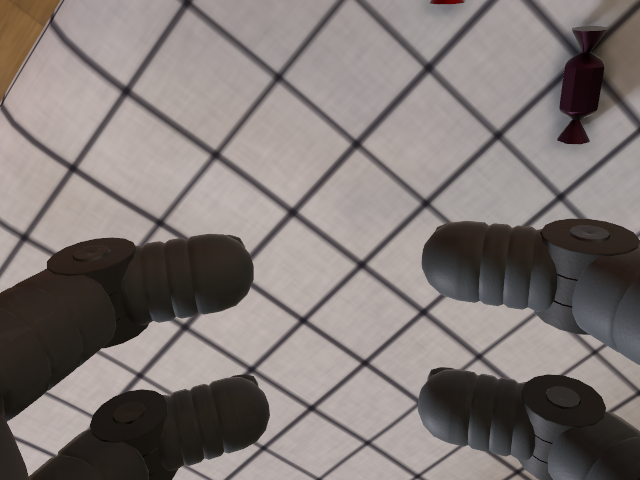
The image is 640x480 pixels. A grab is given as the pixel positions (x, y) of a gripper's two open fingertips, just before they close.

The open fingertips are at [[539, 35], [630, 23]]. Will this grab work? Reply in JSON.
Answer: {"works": true}

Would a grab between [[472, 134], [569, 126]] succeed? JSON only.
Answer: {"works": false, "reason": "finger_hits_object"}

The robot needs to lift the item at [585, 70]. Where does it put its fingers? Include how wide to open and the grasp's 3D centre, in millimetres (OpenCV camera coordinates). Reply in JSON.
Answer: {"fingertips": [[532, 87], [620, 82]], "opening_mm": 37, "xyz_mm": [109, -66, 234]}

